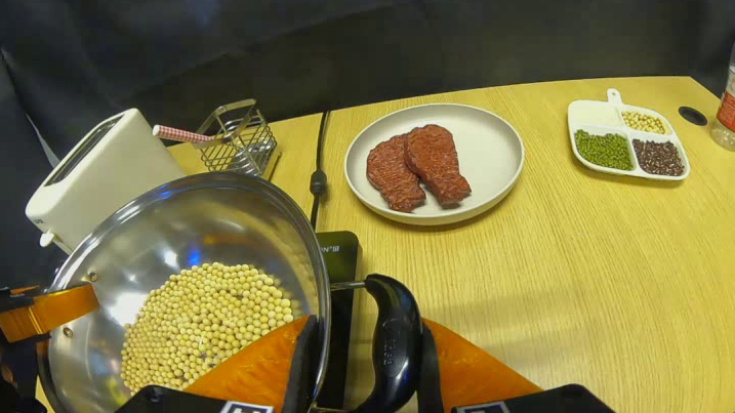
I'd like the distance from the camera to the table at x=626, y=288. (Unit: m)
I'd say 0.217 m.
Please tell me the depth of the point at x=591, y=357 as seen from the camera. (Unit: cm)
Close to 19.0 cm.
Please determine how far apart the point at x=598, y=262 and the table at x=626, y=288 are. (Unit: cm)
About 4.2 cm apart.
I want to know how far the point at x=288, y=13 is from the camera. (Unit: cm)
Roughly 44.5 cm.
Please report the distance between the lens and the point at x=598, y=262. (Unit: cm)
It's about 24.6 cm away.
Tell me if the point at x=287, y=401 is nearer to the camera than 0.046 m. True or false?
false
